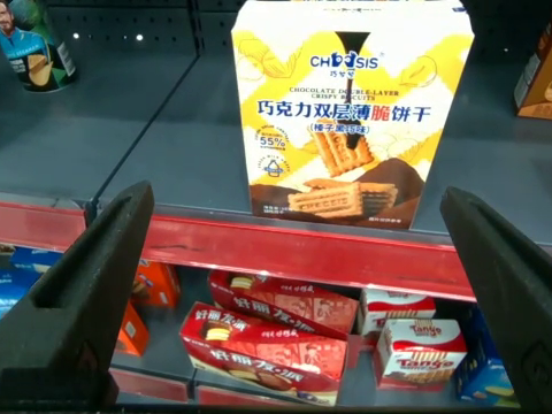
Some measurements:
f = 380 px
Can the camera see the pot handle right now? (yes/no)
no
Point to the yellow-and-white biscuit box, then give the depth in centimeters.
(353,109), 20 cm
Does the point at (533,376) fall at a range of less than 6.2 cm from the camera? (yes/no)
no
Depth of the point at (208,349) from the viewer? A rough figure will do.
53 cm
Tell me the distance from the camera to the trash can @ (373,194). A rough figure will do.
I can't spot any trash can.
